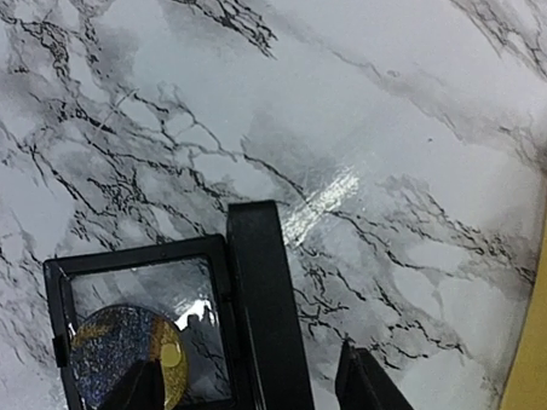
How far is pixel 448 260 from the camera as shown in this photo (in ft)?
0.54

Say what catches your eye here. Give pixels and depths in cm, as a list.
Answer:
- round dark blue glittery brooch (113, 358): 13.1 cm

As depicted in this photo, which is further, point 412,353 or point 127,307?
point 412,353

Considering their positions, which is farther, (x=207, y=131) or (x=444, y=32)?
(x=444, y=32)

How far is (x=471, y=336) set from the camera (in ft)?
0.52

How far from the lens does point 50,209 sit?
0.493 feet

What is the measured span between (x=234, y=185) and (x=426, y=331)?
0.10 meters

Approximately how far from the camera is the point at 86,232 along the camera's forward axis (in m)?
0.15

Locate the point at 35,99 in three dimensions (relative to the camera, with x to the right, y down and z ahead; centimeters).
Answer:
(-10.3, -4.5, 15.6)

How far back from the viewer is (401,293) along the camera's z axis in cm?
16.0

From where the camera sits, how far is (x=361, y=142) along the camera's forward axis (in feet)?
0.55

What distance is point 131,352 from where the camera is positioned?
0.13 meters

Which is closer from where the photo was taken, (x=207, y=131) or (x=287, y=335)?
(x=287, y=335)

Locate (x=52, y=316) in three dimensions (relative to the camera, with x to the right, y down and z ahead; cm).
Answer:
(-8.1, 4.3, 13.7)

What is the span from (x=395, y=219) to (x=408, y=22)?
95 millimetres

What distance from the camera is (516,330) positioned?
16.2 cm

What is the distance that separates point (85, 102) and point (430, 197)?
150mm

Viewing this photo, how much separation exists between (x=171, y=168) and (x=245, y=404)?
94mm
